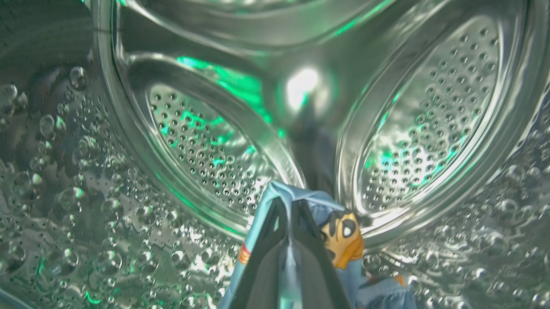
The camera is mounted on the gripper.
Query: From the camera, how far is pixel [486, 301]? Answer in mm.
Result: 188 mm
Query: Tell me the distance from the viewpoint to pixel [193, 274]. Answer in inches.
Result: 10.4 in
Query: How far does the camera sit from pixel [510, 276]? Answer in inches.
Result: 7.2 in
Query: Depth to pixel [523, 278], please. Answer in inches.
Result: 6.9 in
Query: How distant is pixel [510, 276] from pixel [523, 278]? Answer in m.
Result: 0.010 m
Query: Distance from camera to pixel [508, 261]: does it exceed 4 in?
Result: yes
